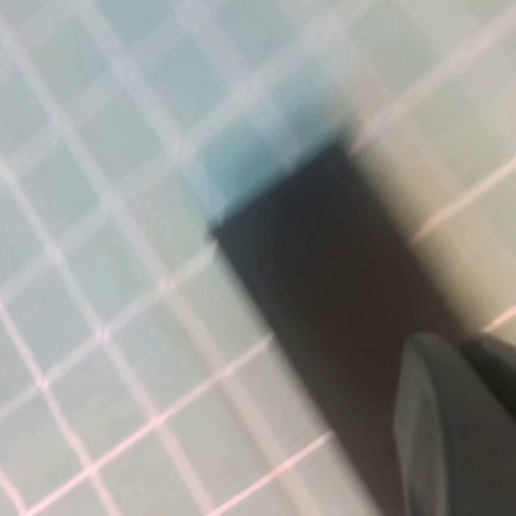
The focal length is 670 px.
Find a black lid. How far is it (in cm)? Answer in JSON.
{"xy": [332, 284], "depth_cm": 30.3}
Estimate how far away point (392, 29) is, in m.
0.326
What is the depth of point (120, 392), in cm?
34.6
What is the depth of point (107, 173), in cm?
35.9
